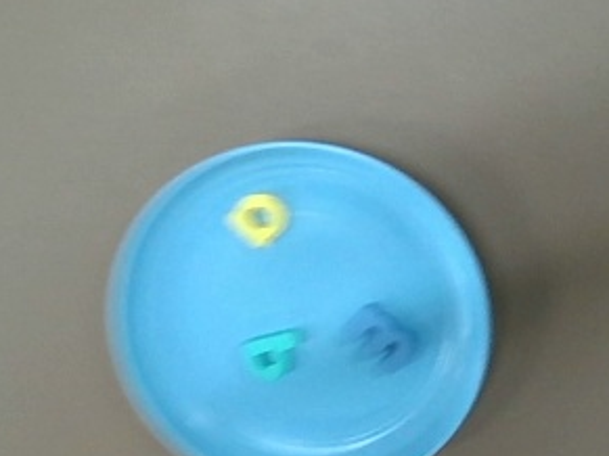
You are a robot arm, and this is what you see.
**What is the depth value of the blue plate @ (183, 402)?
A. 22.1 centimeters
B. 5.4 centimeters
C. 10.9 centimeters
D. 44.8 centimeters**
D.

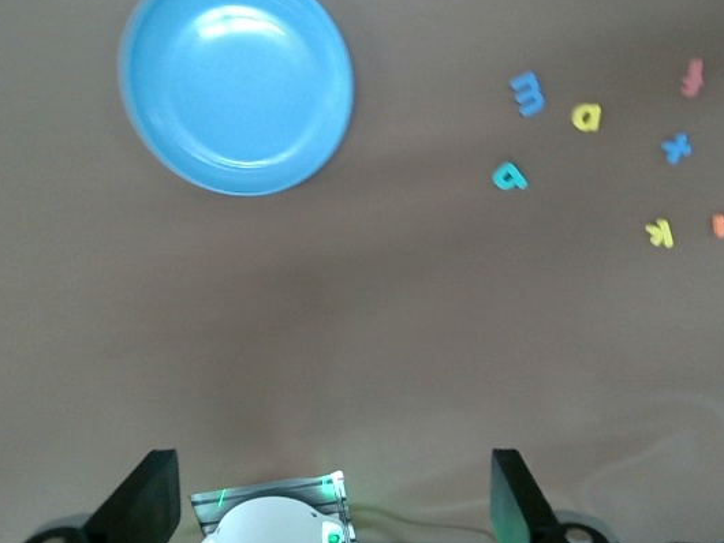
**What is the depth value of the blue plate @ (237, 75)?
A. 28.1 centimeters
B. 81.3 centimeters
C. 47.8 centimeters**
C.

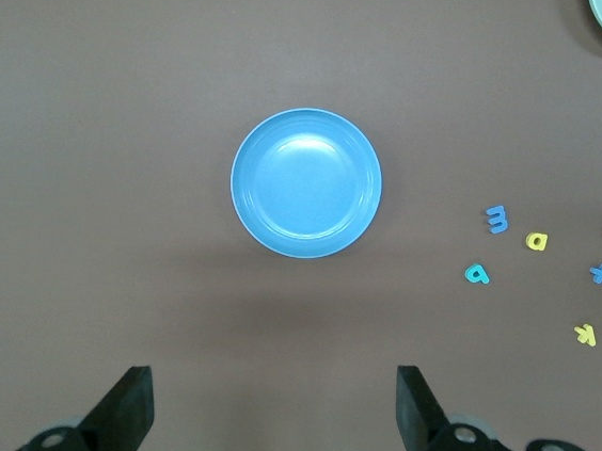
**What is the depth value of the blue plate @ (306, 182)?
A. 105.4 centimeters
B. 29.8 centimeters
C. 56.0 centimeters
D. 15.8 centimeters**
C.

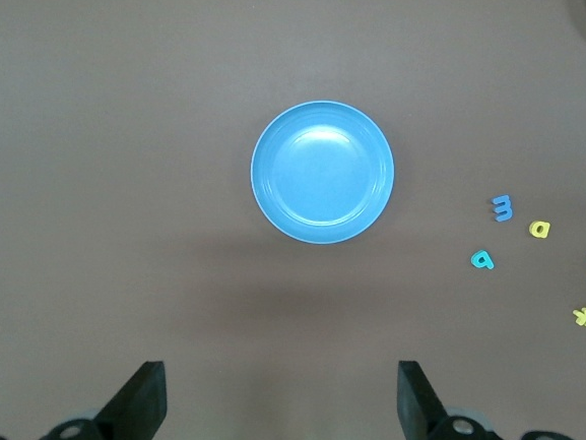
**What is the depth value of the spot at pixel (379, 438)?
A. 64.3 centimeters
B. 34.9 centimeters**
A.

